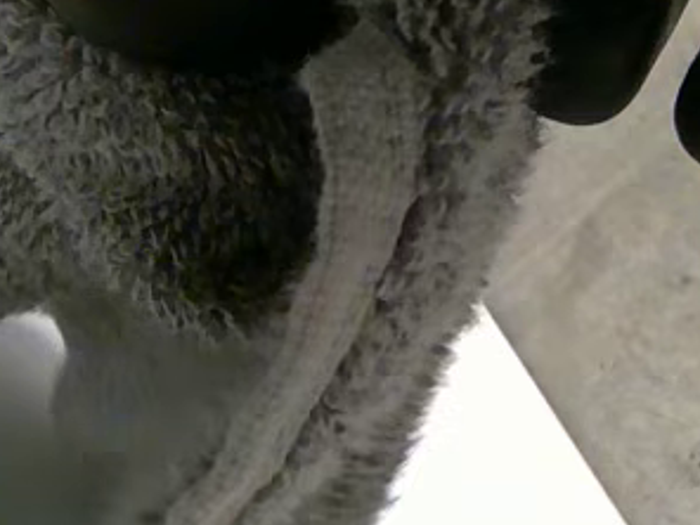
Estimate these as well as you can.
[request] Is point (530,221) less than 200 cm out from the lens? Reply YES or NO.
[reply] YES.
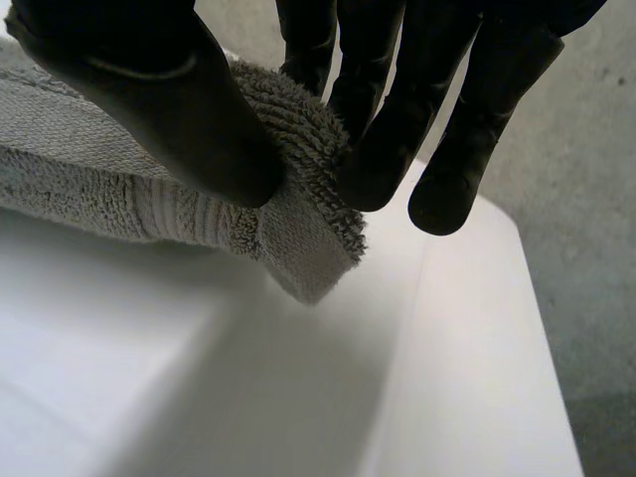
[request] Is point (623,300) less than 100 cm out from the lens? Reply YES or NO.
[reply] YES.
